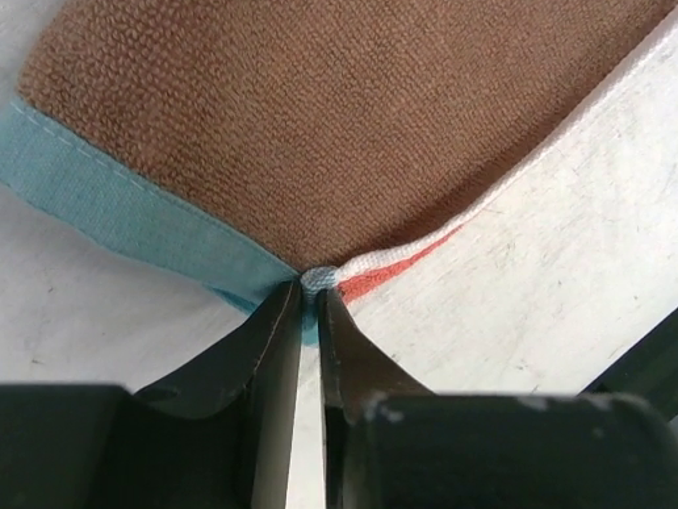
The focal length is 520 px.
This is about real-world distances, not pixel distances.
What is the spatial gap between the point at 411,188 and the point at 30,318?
109 millimetres

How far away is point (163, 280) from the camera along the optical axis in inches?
5.43

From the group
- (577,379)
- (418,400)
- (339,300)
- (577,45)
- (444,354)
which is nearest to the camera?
(418,400)

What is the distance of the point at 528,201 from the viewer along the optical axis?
18.7cm

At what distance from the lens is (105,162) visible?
0.111 metres

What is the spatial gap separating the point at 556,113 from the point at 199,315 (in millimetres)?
129

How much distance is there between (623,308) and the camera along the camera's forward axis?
0.260m

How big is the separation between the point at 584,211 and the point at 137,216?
0.547ft

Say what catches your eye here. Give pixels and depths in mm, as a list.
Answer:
- towel (342, 88): 129 mm

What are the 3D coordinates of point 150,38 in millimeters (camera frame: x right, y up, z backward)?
(-39, 44, -103)

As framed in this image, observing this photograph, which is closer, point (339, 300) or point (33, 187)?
point (33, 187)

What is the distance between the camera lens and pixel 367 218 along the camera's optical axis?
15.4cm

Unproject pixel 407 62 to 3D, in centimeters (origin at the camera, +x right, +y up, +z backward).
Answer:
(1.8, 5.0, -13.3)

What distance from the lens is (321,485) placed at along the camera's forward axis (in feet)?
0.739

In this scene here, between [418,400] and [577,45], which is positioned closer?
[418,400]

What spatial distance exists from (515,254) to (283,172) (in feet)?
0.352

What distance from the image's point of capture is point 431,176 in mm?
157

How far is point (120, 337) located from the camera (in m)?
0.141
